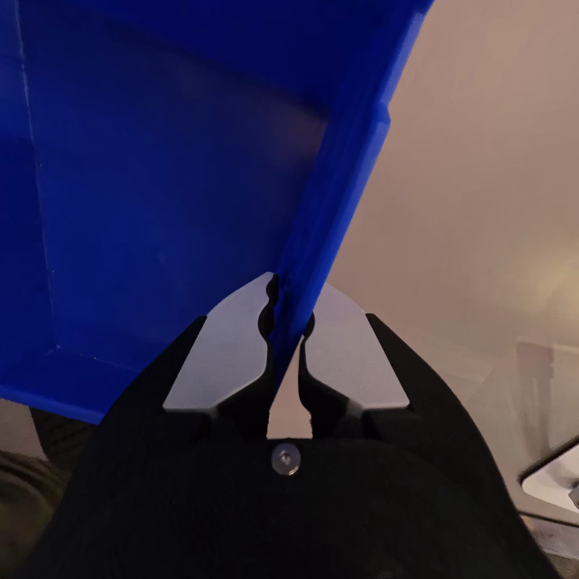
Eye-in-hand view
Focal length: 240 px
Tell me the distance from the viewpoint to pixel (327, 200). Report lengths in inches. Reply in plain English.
About 3.6 inches.
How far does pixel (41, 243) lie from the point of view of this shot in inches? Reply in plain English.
The depth is 7.4 inches.
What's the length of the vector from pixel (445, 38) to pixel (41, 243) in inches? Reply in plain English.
Roughly 11.7 inches.
